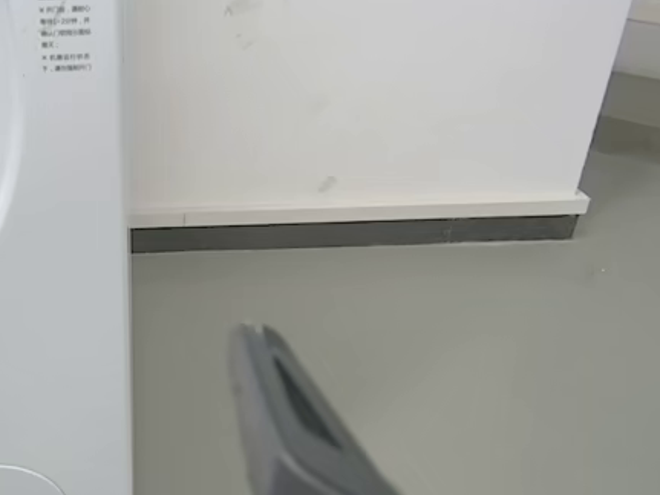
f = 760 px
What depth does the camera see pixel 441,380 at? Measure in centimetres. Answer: The depth is 99.5 cm.
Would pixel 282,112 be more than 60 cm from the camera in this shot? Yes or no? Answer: Yes.
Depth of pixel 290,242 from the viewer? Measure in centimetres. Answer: 121.5 cm or so.
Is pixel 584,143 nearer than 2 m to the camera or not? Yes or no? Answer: Yes.
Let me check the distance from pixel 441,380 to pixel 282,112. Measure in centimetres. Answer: Roughly 41.8 cm in a straight line.
